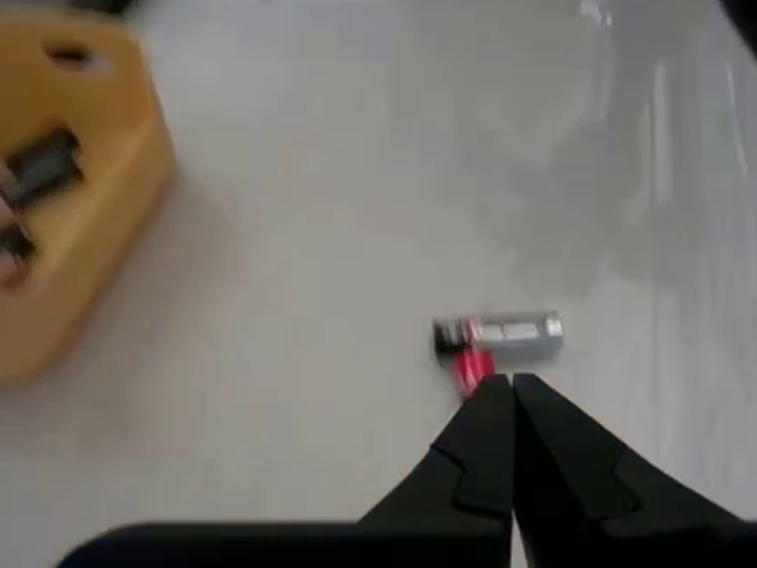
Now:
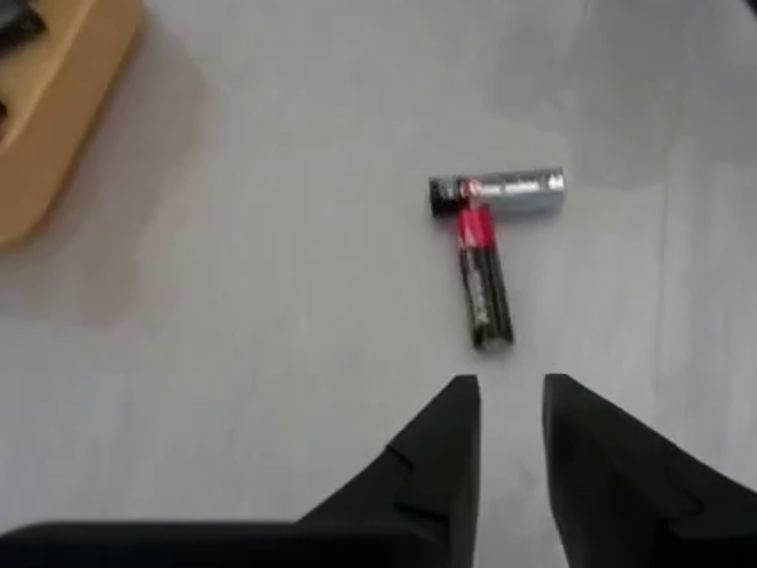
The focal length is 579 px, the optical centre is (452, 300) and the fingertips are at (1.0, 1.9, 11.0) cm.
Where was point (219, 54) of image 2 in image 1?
[241, 201]
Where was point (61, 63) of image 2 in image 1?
[97, 210]
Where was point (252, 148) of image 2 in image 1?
[264, 289]
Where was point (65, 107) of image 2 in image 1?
[92, 250]
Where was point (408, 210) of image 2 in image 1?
[411, 352]
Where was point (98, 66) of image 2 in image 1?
[127, 213]
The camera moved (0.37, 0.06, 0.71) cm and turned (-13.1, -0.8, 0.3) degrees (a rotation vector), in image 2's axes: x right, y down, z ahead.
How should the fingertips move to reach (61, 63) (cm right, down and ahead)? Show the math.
Match in image 1: (97, 210)
Lens distortion: small
Without the rotation = (97, 210) rotated by (13.1, 0.8, -0.3) degrees = (85, 70)
Shift in x = 85 - 61 = 24 px
Pixels from centre = 85 - 452 = -367 px
Depth = (focal length · move right - pixels from centre · move ahead) / shift = (579 · 0.37 - (-367) · 0.71) / 24 = (214.23 - (-260.57)) / 24 = 474.8 / 24 = 19.8 cm
Right of the camera ≈ -13.6 cm
Down from the camera ≈ -8.3 cm
Offset = (right, down, depth) - fingertips = (-13.6, -8.3, 19.8) - (1.0, 1.9, 11.0) = (-14.6, -10.2, 8.8) cm
Between the fingers? no
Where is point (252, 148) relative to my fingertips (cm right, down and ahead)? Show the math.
Match in image 1: (264, 289)
Lens distortion: small
Without the rotation = (264, 289) rotated by (13.1, 0.8, -0.3) degrees = (267, 155)
Shift in x = 267 - 252 = 15 px
Pixels from centre = 267 - 452 = -185 px
Depth = (focal length · move right - pixels from centre · move ahead) / shift = (579 · 0.37 - (-185) · 0.71) / 15 = (214.23 - (-131.35)) / 15 = 345.58 / 15 = 23.0 cm
Right of the camera = (x - centre x) · depth / focal length = (252 - 452) · 23.0 / 579 = -7.9 cm
Down from the camera = (y - centre y) · depth / focal length = (148 - 300) · 23.0 / 579 = -6.0 cm
Offset = (right, down, depth) - fingertips = (-7.9, -6.0, 23.0) - (1.0, 1.9, 11.0) = (-8.9, -7.9, 12.0) cm
Between the fingers? no
